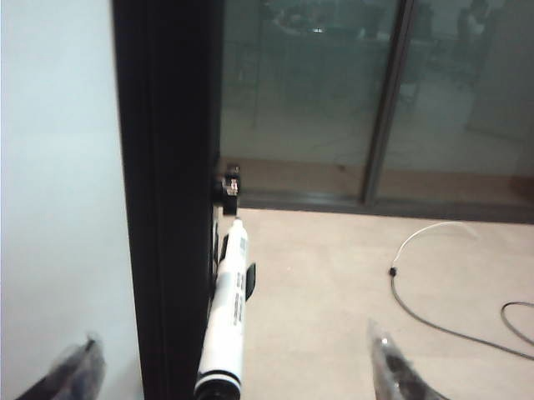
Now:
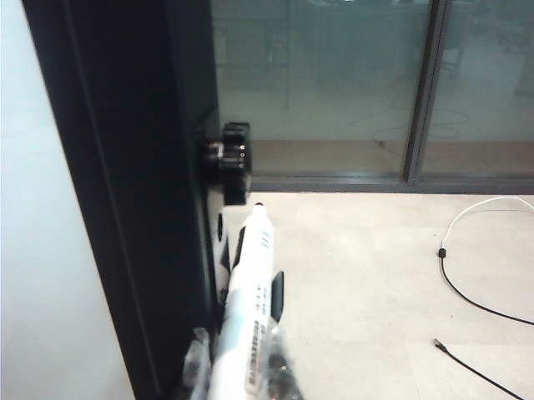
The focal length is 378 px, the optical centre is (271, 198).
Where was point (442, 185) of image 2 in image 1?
[396, 208]
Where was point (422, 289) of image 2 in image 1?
[373, 304]
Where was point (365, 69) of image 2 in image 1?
[330, 97]
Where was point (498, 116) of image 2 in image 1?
[447, 148]
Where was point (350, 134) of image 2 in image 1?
[314, 156]
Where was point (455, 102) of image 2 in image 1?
[409, 133]
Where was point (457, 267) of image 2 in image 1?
[406, 285]
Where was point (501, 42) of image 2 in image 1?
[452, 82]
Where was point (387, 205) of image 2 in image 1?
[345, 225]
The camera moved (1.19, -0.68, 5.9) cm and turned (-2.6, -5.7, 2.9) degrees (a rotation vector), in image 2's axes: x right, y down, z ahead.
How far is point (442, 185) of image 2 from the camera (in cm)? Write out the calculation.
In image 1: (396, 208)
Lens distortion: small
With the camera's turn undone = (396, 208) rotated by (2.6, 5.7, -2.9) degrees = (439, 183)
Disparity in x = 439 - 442 = -3 px, too small to triangulate
Depth: about 183.2 cm
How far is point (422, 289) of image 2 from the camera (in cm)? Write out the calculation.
In image 1: (373, 304)
Lens distortion: small
With the camera's turn undone = (373, 304) rotated by (2.6, 5.7, -2.9) degrees = (418, 283)
Disparity in y = 283 - 289 = -6 px, too small to triangulate
Depth: about 130.0 cm
